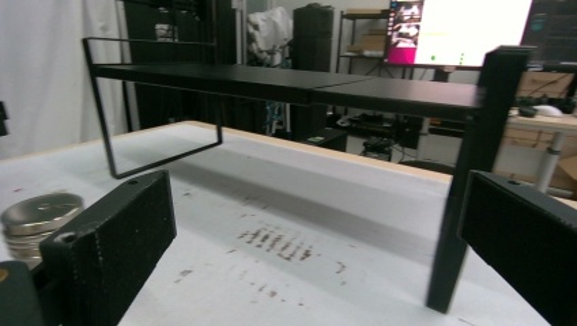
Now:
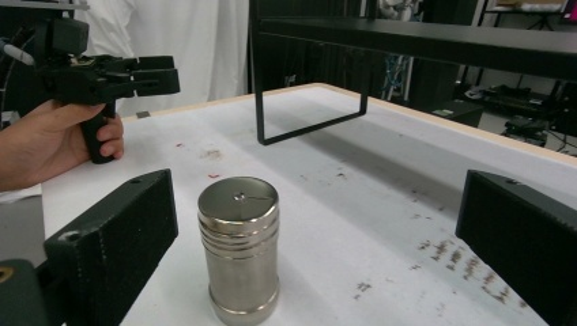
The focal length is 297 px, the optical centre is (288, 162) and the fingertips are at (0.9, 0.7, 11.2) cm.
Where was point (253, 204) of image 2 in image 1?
[56, 210]
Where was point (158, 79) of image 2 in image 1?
out of view
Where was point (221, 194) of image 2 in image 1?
[25, 208]
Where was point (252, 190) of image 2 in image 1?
[59, 201]
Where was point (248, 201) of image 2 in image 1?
[51, 209]
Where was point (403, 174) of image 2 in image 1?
[241, 186]
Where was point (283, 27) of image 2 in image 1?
[117, 73]
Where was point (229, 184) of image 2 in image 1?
[37, 199]
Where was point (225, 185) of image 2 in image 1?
[32, 201]
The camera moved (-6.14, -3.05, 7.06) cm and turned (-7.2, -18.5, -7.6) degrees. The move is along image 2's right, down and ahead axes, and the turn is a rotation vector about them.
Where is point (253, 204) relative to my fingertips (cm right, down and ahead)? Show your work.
Match in image 1: (56, 210)
Lens distortion: small
With the camera's turn undone = (56, 210) rotated by (7.2, 18.5, 7.6) degrees = (182, 147)
Disparity in x = 182 - 253 = -71 px
Pixels from centre = 182 - 288 = -106 px
Depth = (focal length * move right - pixels from centre * move ahead) / disparity = (297 * (-6.14) - (-106) * 7.06) / (-71) = (-1823.58 - (-748.36)) / (-71) = -1075.22 / (-71) = 15.1 cm
Right of the camera = (x - centre x) * depth / focal length = (253 - 288) * 15.1 / 297 = -1.8 cm
Down from the camera = (y - centre y) * depth / focal length = (204 - 162) * 15.1 / 297 = 2.1 cm
From the fingertips = (right, down, depth) - fingertips = (-1.8, 2.1, 15.1) - (0.9, 0.7, 11.2) = (-2.7, 1.4, 3.9) cm
Between the fingers? no
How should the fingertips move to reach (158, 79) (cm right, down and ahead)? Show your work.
Match in image 1: out of view, so can't triangulate
Estimated depth ~ 28.2 cm
Right of the camera = (x - centre x) * depth / focal length = (158 - 288) * 28.2 / 297 = -12.3 cm
Down from the camera = (y - centre y) * depth / focal length = (79 - 162) * 28.2 / 297 = -7.9 cm
From the fingertips = (right, down, depth) - fingertips = (-12.3, -7.9, 28.2) - (0.9, 0.7, 11.2) = (-13.2, -8.6, 17.0) cm
Between the fingers? no
